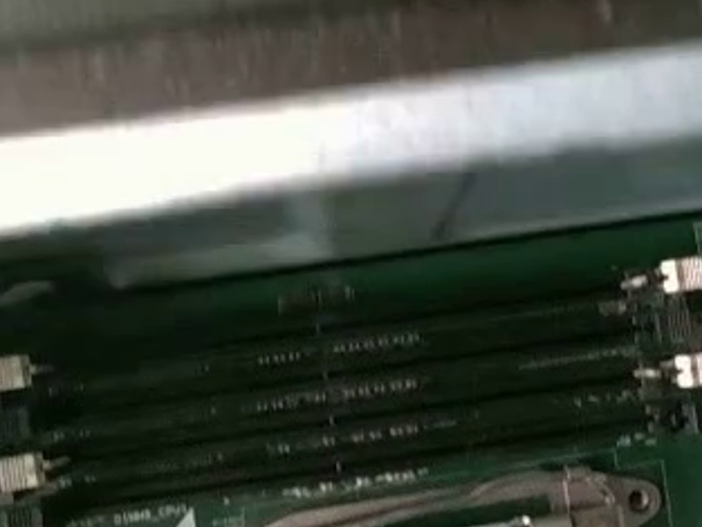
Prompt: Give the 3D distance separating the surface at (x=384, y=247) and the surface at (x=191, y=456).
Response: 6.4 centimetres

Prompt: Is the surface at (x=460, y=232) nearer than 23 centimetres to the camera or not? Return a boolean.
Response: true

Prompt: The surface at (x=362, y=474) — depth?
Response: 19.7 centimetres

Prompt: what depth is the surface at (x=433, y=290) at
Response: 20.2 centimetres

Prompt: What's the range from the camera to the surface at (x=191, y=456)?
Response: 19.8 centimetres

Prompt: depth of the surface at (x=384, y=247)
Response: 18.8 centimetres

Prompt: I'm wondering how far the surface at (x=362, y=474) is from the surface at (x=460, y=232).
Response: 5.9 centimetres

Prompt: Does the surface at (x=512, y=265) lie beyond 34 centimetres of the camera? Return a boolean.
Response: false

